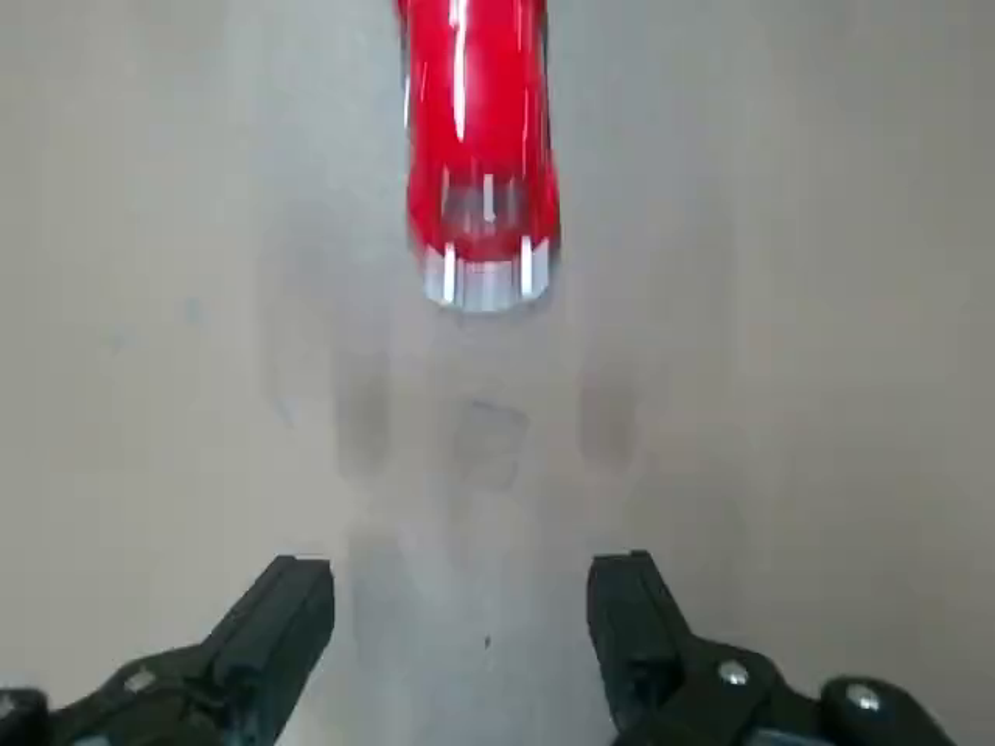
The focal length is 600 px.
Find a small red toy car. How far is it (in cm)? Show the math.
Location: (482, 182)
Endpoints: (411, 157), (551, 151)
Size in pixels = sqrt((551 - 411)^2 + (157 - 151)^2) = 140 px
Real size ≈ 4.1 cm
Distance = focal length * real size / size in pixels = 600 * 4.1 / 140 = 17.6 cm
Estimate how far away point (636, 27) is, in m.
0.193
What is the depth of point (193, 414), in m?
0.203
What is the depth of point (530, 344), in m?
0.202
